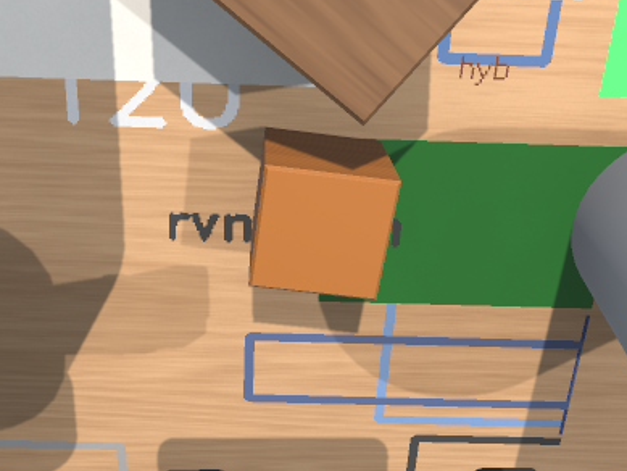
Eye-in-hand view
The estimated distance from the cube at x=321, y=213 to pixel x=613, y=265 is seven centimetres.
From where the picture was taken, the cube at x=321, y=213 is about fourteen centimetres away.
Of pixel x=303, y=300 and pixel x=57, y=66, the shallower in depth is pixel x=57, y=66.
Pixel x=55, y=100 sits sixteen centimetres from the camera.
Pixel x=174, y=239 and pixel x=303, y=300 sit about four centimetres from each other.
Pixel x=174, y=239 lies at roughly seventeen centimetres from the camera.
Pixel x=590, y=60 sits sixteen centimetres from the camera.
